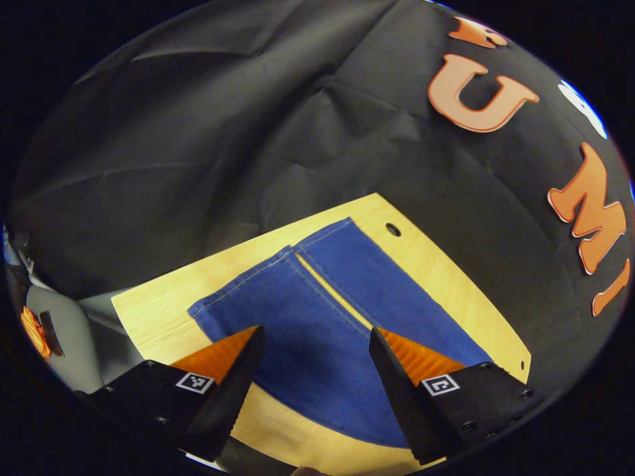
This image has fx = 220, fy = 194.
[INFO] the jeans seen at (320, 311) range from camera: 0.305m
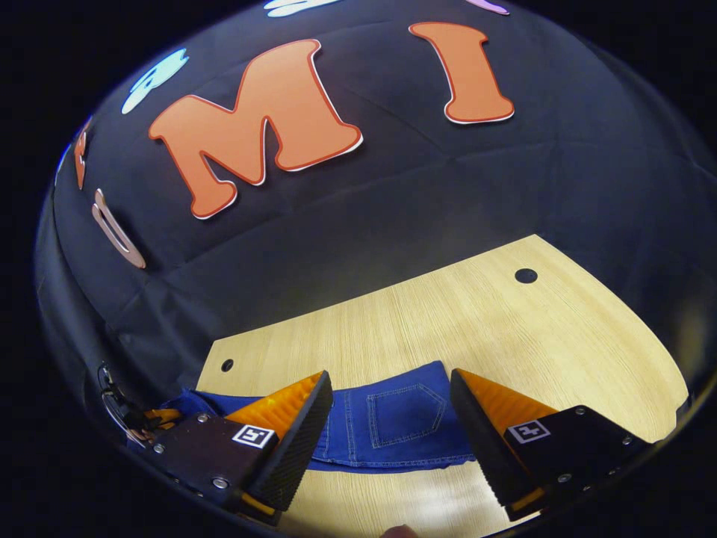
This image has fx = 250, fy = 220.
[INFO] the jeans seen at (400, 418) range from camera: 0.285m
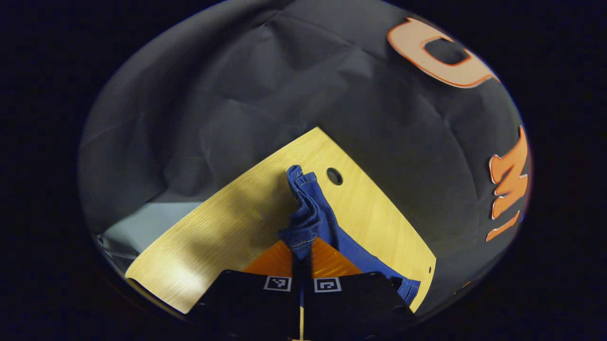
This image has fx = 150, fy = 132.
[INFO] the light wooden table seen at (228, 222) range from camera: 0.182m
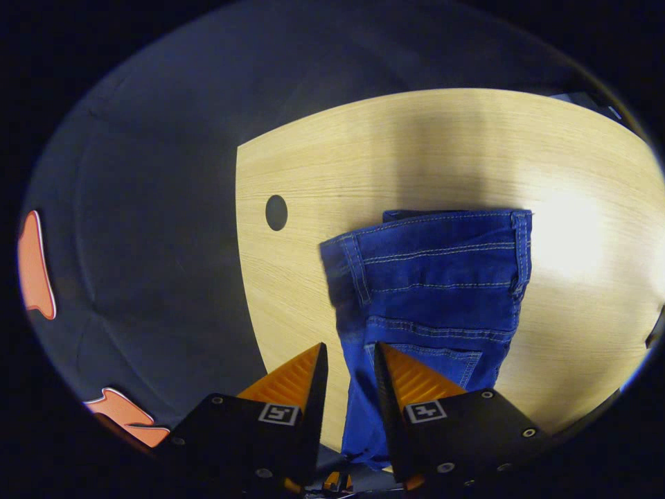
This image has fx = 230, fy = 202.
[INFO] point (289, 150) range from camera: 0.266m
